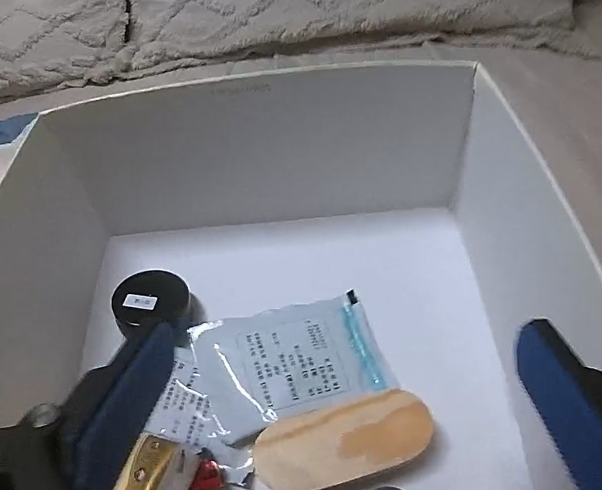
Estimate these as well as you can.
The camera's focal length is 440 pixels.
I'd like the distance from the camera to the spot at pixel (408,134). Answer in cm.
24.4 cm.
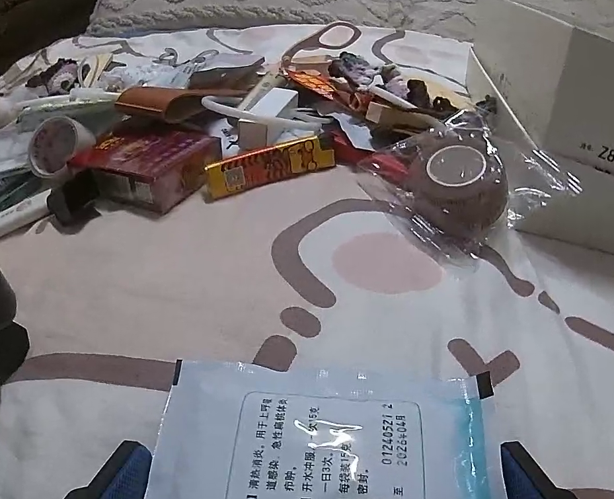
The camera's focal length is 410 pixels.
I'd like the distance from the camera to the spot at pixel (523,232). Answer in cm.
19.8 cm.
